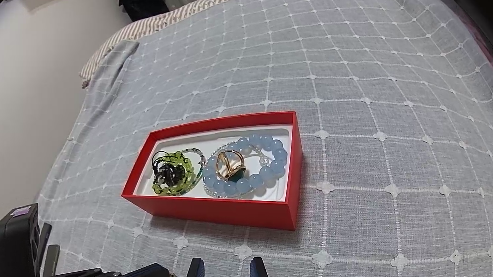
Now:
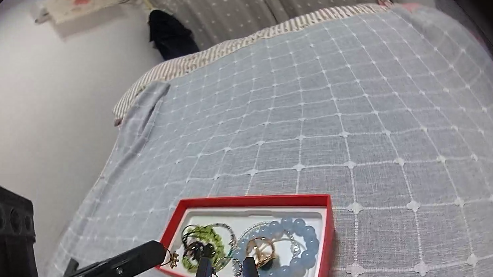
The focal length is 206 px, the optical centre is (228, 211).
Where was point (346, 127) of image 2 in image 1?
[314, 71]
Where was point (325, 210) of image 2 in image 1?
[291, 126]
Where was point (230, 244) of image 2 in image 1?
[200, 164]
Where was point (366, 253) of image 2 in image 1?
[336, 173]
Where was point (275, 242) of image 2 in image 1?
[244, 158]
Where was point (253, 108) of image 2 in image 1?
[222, 58]
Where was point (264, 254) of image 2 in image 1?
[233, 164]
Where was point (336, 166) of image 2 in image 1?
[303, 101]
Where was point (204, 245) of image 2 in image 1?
[174, 167]
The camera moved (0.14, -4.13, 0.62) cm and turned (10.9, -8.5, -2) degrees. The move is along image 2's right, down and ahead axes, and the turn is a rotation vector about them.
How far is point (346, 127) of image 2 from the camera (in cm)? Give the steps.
Match in image 1: (314, 71)
Lens distortion: too large to triangulate
Estimated depth ≈ 27.6 cm
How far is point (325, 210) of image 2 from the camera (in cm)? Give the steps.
Match in image 1: (291, 126)
Lens distortion: too large to triangulate
Estimated depth ≈ 16.5 cm
